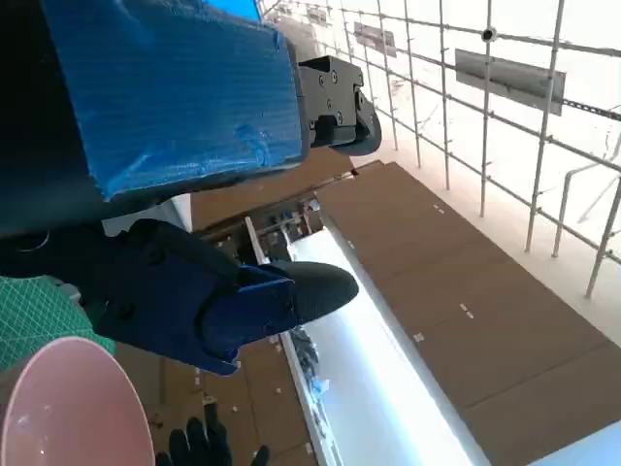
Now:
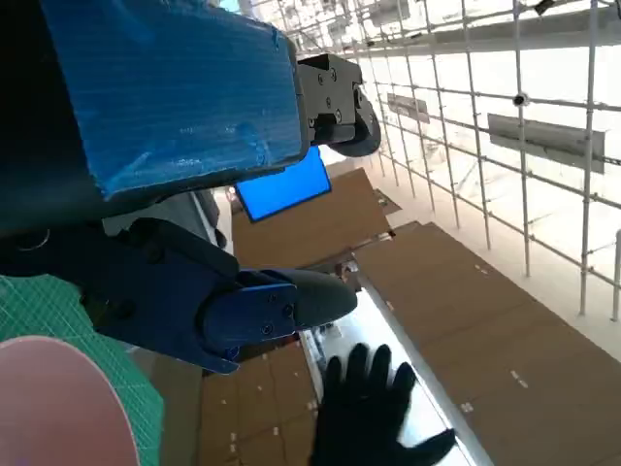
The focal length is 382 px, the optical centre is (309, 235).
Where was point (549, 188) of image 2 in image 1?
[508, 129]
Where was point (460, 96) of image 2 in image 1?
[429, 28]
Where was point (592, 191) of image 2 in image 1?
[548, 133]
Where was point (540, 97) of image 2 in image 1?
[509, 33]
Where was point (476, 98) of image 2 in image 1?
[445, 31]
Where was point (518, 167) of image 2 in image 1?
[481, 107]
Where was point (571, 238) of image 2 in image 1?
[523, 179]
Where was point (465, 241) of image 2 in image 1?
[425, 180]
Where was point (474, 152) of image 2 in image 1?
[440, 90]
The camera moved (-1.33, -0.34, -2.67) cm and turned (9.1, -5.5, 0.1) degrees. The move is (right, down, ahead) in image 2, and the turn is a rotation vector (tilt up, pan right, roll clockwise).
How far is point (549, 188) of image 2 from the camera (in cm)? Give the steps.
Match in image 1: (508, 129)
Lens distortion: small
Corrected for the turn = (508, 129) rotated by (-9.1, 5.5, -0.1) degrees = (550, 188)
Disparity in x = 550 - 549 = 1 px, too small to triangulate
Depth ≈ 285.6 cm
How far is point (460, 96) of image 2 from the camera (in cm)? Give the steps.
Match in image 1: (429, 28)
Lens distortion: small
Corrected for the turn = (429, 28) rotated by (-9.1, 5.5, -0.1) degrees = (460, 95)
Disparity in y = 95 - 96 = -1 px, too small to triangulate
Depth ≈ 343.4 cm
